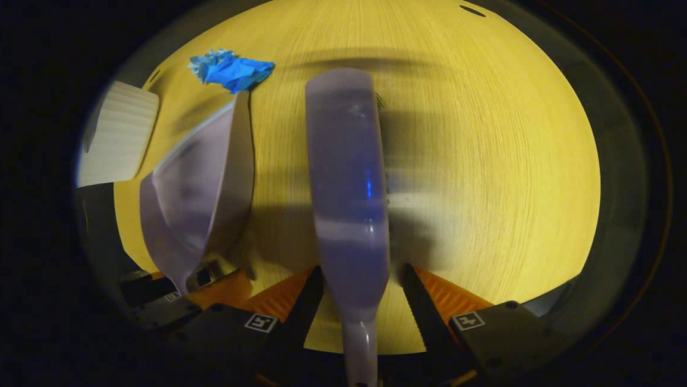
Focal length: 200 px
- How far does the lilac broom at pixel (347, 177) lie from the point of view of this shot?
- About 9.4 cm.
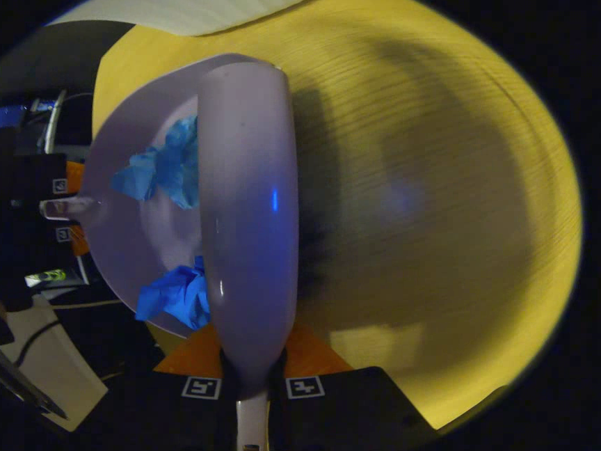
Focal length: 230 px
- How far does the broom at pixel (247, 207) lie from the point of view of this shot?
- About 7.1 cm.
